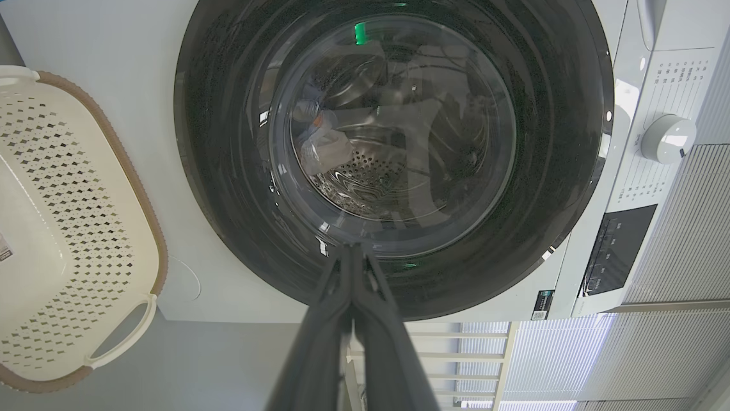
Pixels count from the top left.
(1) i need the depth for the surface at (552, 253)
Solution: 360 millimetres
(2) closest to cam between the surface at (545, 20) and the surface at (227, 298)?
Solution: The surface at (545, 20)
(3) Looking at this photo, is the surface at (8, 189) or the surface at (693, 70) farther from where the picture was taken?
Solution: The surface at (8, 189)
